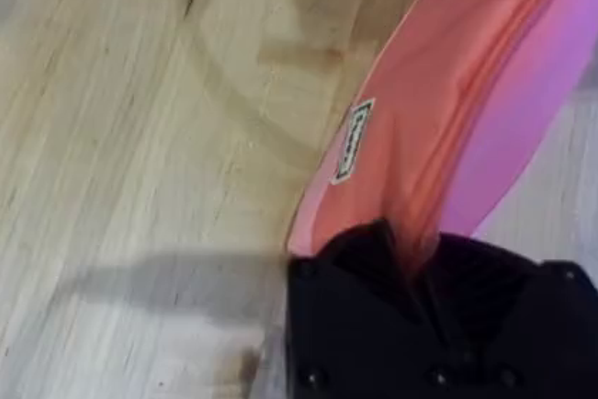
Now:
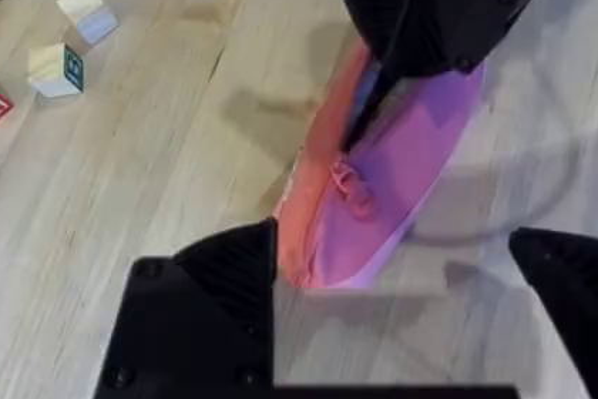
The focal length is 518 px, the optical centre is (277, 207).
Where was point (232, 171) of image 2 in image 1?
[227, 147]
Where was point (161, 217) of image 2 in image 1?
[124, 215]
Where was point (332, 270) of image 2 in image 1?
moved
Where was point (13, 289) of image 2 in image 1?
out of view
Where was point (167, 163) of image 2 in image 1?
[128, 135]
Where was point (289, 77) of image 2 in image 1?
[300, 16]
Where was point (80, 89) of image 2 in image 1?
out of view
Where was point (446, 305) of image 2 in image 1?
hidden
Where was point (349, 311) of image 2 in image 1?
hidden
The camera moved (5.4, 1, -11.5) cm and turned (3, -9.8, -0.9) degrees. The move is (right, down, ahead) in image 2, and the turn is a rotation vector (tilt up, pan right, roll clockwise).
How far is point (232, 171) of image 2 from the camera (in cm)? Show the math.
Match in image 1: (227, 147)
Lens distortion: small
Corrected for the turn = (227, 147) rotated by (-3, 9.8, 0.9) degrees = (317, 174)
Parallax in x = 317 − 232 = 85 px
Pixels from centre = 317 − 277 = 40 px
Depth = (focal length × move right − pixels from centre × move ahead) ÷ parallax = (518 × 5.4 − 40 × (-11.5)) ÷ 85 = (2797.2 − (-460)) ÷ 85 = 3257.2 ÷ 85 = 38.3 cm
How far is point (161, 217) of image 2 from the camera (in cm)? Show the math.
Match in image 1: (124, 215)
Lens distortion: small
Corrected for the turn = (124, 215) rotated by (-3, 9.8, 0.9) degrees = (216, 240)
Parallax in x = 216 − 161 = 55 px
Pixels from centre = 216 − 277 = -61 px
Depth = (focal length × move right − pixels from centre × move ahead) ÷ parallax = (518 × 5.4 − (-61) × (-11.5)) ÷ 55 = (2797.2 − 701.5) ÷ 55 = 2095.7 ÷ 55 = 38.1 cm
